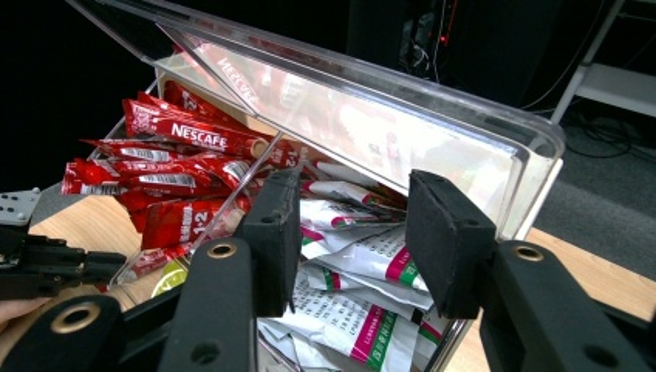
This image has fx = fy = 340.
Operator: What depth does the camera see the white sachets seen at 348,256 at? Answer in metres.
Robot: ~0.168 metres
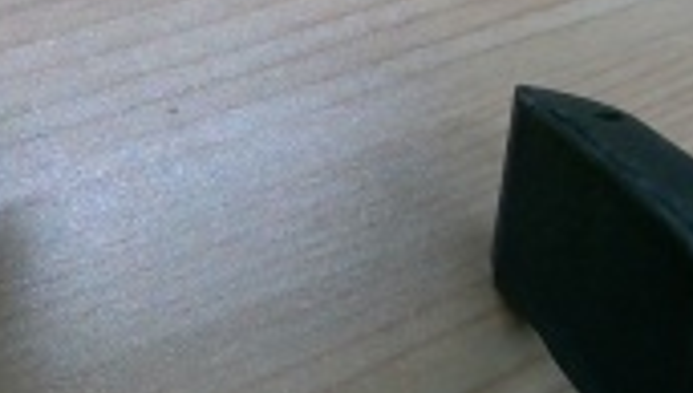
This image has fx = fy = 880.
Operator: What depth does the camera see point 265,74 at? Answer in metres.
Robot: ~0.121 metres
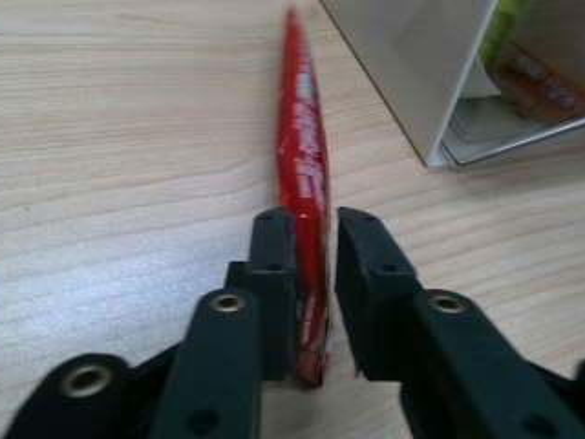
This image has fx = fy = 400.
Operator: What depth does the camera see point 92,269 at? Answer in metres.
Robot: ~0.112 metres
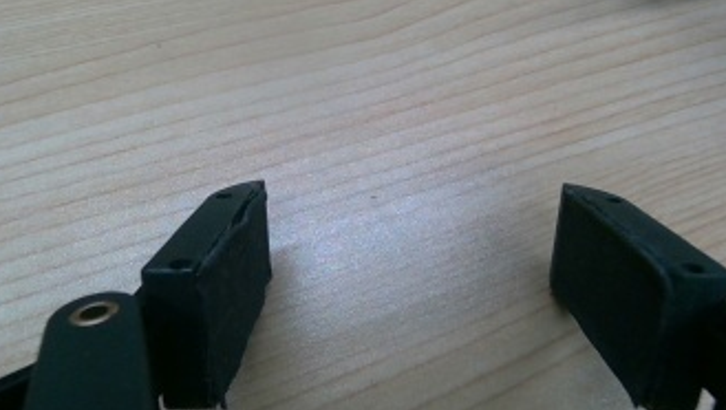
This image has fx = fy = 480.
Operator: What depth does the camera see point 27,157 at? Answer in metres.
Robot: ~0.123 metres
